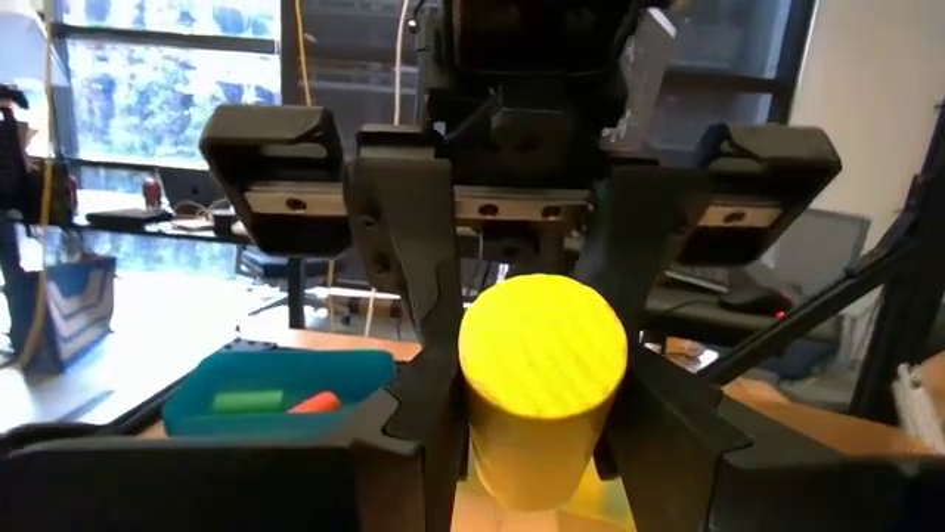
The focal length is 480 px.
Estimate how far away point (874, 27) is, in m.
2.556
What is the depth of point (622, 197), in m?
0.133
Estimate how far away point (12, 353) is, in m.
2.155
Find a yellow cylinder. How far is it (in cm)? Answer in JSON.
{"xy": [542, 337], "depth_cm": 8.8}
